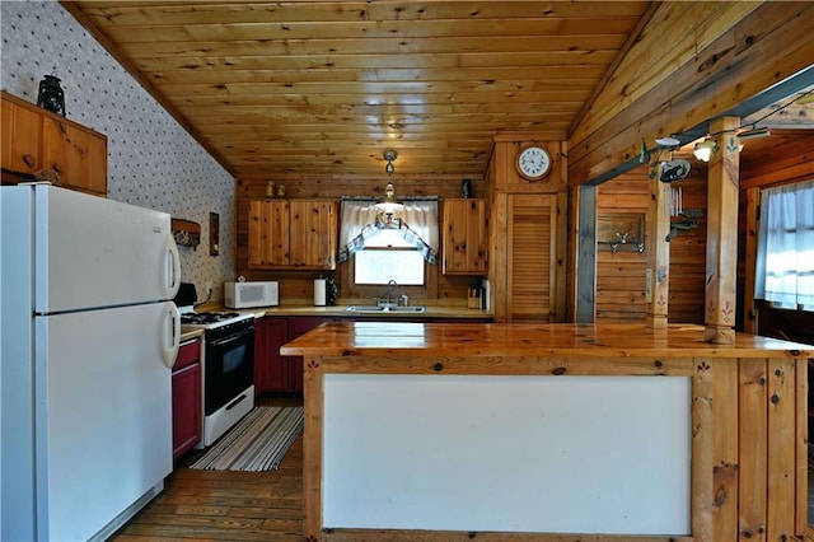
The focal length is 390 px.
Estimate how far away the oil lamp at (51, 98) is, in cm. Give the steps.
Opposite edges: (52, 75), (52, 112)
Physical size ≈ 20.4 cm
Apparent size = 112 − 75 = 37 px
Distance from the camera = focal length × physical size ÷ apparent size = 390 × 20.4 ÷ 37 = 215.0 cm
